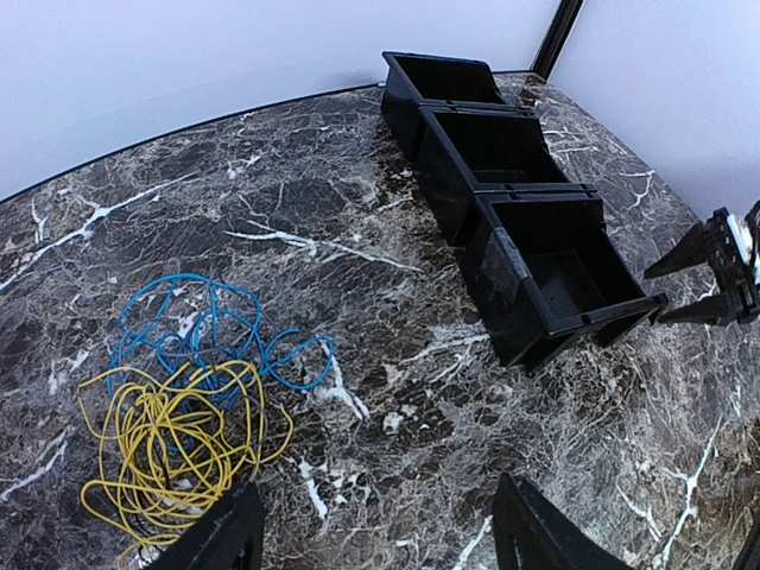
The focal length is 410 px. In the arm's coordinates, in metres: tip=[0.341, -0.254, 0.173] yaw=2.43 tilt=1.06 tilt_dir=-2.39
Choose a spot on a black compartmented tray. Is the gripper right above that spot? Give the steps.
Black compartmented tray: pixel (548, 278)
Spot straight below the gripper: (330, 526)
Error right in the picture: about 0.194 m
Error up in the picture: about 0.205 m
Picture right, in the arm's axes = (cos(yaw), sin(yaw)) = (cos(2.43), sin(2.43)) = (-0.757, 0.653)
Picture up, in the arm's axes = (-sin(yaw), cos(yaw)) = (-0.653, -0.757)
Move = error right * picture right + error up * picture up = 0.194 * (-0.757, 0.653) + 0.205 * (-0.653, -0.757) = (-0.281, -0.029) m
New position = tip + move = (0.341, -0.254) + (-0.281, -0.029) = (0.060, -0.283) m
Distance to move = sqrt((-0.281)^2 + (-0.029)^2) = 0.282 m
Lined up (within 0.02 m)? 0.282 >= 0.02, so no
